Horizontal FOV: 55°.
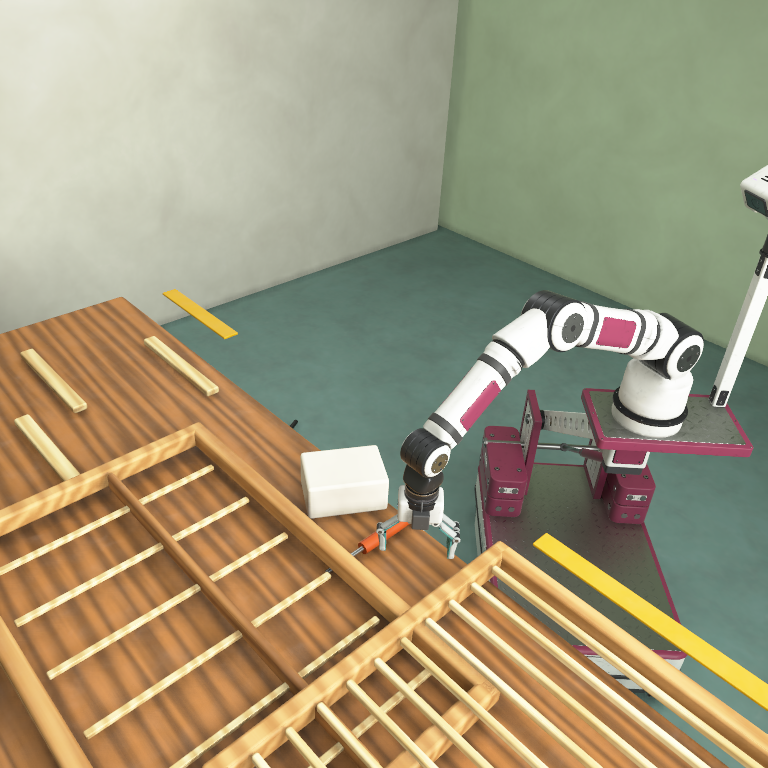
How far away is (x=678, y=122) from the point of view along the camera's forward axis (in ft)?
11.889

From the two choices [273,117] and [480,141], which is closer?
[273,117]

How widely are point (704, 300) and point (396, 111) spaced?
201.6 centimetres

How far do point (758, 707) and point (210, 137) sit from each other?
3175mm

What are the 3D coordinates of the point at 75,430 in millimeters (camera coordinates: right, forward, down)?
(-770, 1836, 116)

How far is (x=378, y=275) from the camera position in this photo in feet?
14.405

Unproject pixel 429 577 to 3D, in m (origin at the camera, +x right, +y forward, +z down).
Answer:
(0.093, 1.501, 0.395)

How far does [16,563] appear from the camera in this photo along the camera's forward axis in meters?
1.431

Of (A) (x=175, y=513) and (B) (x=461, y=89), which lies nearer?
(A) (x=175, y=513)

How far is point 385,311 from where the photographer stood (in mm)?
4029

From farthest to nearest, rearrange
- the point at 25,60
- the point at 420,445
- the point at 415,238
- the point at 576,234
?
the point at 415,238 > the point at 576,234 > the point at 25,60 > the point at 420,445

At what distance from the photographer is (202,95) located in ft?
11.129

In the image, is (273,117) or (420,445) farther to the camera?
(273,117)

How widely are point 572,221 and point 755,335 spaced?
1188 mm

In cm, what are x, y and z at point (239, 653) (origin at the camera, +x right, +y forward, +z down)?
(-26.2, 133.5, 48.9)

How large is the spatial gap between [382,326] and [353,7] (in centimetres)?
162.7

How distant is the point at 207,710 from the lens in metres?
1.241

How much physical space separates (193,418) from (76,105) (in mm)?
1844

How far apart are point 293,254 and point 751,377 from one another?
8.229ft

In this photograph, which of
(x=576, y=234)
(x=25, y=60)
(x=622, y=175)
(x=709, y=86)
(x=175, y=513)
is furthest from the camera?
(x=576, y=234)

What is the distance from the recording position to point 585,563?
154.1 cm

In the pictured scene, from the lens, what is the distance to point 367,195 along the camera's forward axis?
440.8 cm

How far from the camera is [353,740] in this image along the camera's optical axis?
1.127 metres
